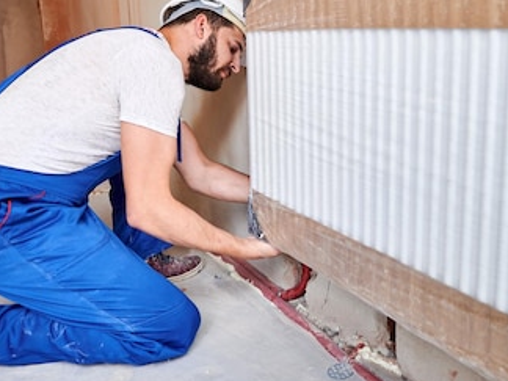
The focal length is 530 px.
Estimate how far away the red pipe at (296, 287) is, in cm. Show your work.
Endpoints: (309, 266), (286, 301)
Real span ≈ 11.2 cm
Span in pixels = √((309 − 286)² + (301 − 266)²) = 42 px
Depth = focal length × real span ÷ span in pixels = 530 × 11.2 ÷ 42 = 141.3 cm
